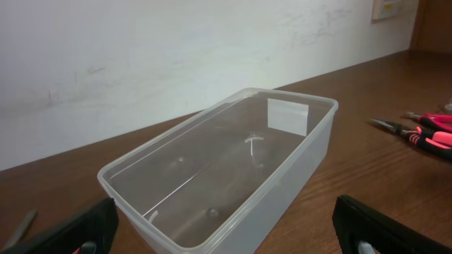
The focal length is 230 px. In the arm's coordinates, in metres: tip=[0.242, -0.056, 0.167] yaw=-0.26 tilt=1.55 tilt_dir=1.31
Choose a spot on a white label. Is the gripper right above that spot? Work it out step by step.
White label: at (287, 114)
Going straight down, the gripper lands: below the image
Error right in the image ≈ 0.098 m
Error up in the image ≈ 0.319 m
Image right, in the arm's axes = (cos(yaw), sin(yaw)) = (cos(-0.26), sin(-0.26)) = (0.966, -0.257)
Image up, in the arm's axes = (-sin(yaw), cos(yaw)) = (0.257, 0.966)
Move = error right × image right + error up × image up = 0.098 × (0.966, -0.257) + 0.319 × (0.257, 0.966) = (0.177, 0.283) m
Goal = tip + move = (0.242, -0.056) + (0.177, 0.283) = (0.419, 0.227) m
Distance to move = √(0.177² + 0.283²) = 0.334 m
Lined up (within 0.02 m)? 0.334 ≥ 0.02, so no
